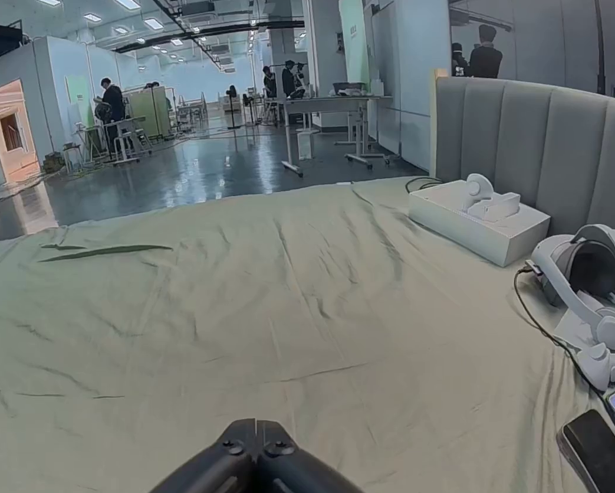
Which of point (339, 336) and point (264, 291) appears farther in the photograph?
point (264, 291)

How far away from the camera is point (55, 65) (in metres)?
4.839

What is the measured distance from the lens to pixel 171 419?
1.027 feet

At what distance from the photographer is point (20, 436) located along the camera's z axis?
25.2 centimetres

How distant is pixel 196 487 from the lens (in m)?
0.060

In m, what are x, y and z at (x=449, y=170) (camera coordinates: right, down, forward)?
(0.476, -0.255, 1.056)

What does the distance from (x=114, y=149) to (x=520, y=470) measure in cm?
654.0

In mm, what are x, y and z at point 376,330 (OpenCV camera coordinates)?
(98, 114, 452)

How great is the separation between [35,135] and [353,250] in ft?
24.902

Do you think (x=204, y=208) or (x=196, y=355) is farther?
(x=204, y=208)

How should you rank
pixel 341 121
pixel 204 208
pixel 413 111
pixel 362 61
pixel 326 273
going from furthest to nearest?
pixel 341 121 → pixel 362 61 → pixel 413 111 → pixel 204 208 → pixel 326 273

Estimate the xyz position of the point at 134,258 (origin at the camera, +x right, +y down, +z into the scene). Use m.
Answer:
(-0.379, 0.022, 0.671)

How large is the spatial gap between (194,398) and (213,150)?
4.990m

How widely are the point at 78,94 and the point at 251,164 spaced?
192.79 inches

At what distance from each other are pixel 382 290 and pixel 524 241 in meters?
0.344

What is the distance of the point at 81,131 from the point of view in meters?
5.300

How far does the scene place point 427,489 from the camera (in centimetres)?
24.4

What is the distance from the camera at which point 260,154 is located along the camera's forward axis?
168.98 inches

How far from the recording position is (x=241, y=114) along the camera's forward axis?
6.204 meters

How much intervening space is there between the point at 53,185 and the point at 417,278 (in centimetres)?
584.9

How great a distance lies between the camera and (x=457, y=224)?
2.234 feet

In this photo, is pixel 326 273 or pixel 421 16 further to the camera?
pixel 421 16

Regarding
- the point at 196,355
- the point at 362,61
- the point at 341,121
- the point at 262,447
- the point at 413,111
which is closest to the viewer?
the point at 262,447
